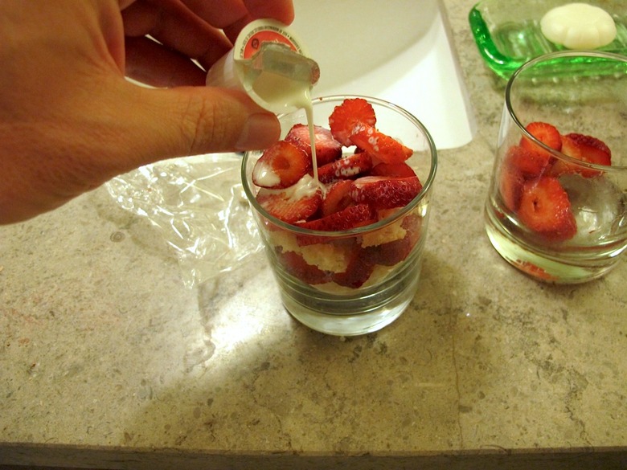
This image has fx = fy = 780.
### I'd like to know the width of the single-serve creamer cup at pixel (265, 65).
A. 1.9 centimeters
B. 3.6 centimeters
B.

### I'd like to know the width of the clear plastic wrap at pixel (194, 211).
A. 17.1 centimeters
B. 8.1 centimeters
B.

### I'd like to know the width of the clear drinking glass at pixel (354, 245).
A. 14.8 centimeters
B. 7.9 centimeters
B.

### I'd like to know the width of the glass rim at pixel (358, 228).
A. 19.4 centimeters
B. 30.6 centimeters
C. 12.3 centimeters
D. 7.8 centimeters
D.

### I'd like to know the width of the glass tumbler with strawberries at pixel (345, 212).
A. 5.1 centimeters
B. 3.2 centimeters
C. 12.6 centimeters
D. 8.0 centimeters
D.

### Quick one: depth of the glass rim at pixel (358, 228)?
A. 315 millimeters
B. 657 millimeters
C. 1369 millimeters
A.

